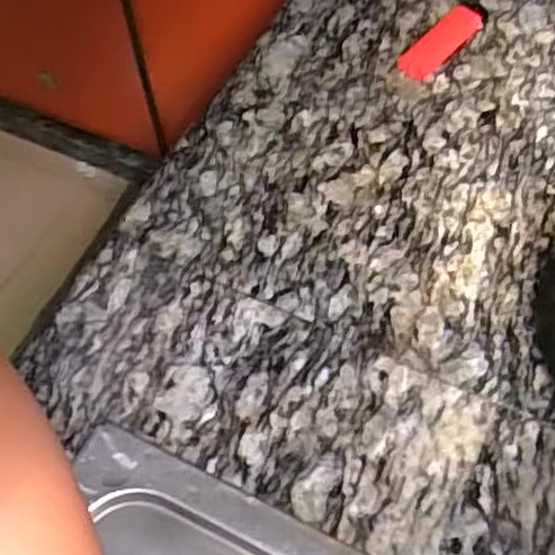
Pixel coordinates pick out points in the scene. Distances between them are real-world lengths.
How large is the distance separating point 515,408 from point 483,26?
28.1cm

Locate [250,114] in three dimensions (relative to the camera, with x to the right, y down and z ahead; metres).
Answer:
(-0.018, -0.108, 0.530)

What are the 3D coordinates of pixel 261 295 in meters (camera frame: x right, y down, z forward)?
(-0.009, 0.010, 0.460)

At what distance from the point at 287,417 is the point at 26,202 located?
124.6 cm

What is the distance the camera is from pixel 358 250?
1.543ft

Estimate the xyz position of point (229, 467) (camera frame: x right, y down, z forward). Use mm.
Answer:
(-24, 96, 407)

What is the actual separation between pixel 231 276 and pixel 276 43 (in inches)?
7.58

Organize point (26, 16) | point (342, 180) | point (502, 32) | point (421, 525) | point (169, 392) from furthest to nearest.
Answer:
point (26, 16) > point (502, 32) > point (342, 180) > point (169, 392) > point (421, 525)

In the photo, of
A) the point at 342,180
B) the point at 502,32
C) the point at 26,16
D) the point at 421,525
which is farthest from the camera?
the point at 26,16

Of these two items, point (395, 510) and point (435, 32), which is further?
point (435, 32)

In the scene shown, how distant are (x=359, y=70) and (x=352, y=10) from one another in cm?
6.0

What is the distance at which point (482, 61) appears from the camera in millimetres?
538

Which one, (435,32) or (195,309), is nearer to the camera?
(195,309)

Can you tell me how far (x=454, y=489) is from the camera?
39.3 cm

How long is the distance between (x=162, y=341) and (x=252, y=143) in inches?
5.85

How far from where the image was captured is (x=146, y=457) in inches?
16.14

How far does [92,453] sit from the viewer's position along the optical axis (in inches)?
16.19

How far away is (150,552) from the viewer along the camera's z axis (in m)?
0.387

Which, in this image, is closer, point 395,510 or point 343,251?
point 395,510

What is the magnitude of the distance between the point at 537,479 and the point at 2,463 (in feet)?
0.866

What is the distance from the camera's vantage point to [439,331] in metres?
0.437

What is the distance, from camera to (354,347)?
43.8cm

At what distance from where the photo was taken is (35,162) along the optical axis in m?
1.526
